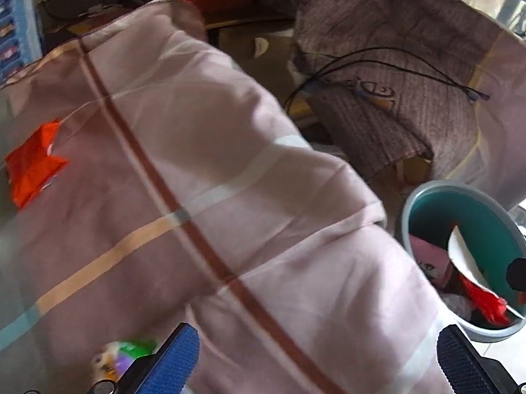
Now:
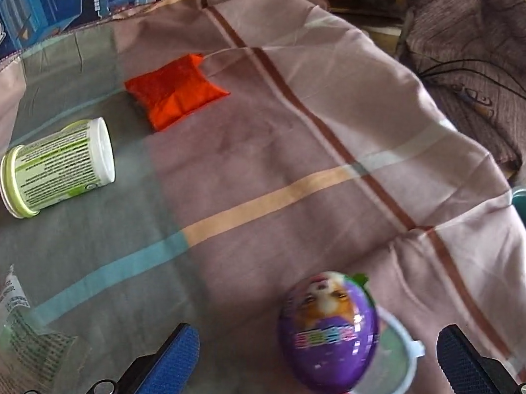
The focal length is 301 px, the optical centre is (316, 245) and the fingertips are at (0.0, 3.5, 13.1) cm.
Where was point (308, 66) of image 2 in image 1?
[149, 107]
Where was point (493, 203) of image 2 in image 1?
[334, 229]
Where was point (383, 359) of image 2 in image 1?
out of view
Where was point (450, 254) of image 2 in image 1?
[262, 306]
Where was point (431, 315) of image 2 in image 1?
[244, 373]
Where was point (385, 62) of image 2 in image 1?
[225, 82]
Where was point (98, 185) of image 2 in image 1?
out of view
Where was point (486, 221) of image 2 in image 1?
[318, 256]
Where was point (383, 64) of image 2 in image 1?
[222, 85]
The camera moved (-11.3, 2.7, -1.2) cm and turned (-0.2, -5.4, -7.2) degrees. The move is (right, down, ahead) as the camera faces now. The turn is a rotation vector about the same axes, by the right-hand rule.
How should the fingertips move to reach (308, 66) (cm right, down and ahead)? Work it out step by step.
In image 1: (149, 107)
Lens distortion: too large to triangulate
Estimated depth ≈ 26.3 cm
Right of the camera ≈ -0.7 cm
Down from the camera ≈ -18.0 cm
Offset = (right, down, depth) − fingertips = (-0.7, -18.0, 26.3) − (0.0, 3.5, 13.1) = (-0.7, -21.5, 13.2) cm
Between the fingers? no
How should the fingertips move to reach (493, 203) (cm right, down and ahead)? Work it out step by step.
In image 1: (334, 229)
Lens distortion: too large to triangulate
Estimated depth ≈ 21.6 cm
Right of the camera ≈ 14.6 cm
Down from the camera ≈ -3.5 cm
Offset = (right, down, depth) − fingertips = (14.6, -3.5, 21.6) − (0.0, 3.5, 13.1) = (14.6, -7.0, 8.5) cm
Between the fingers? no
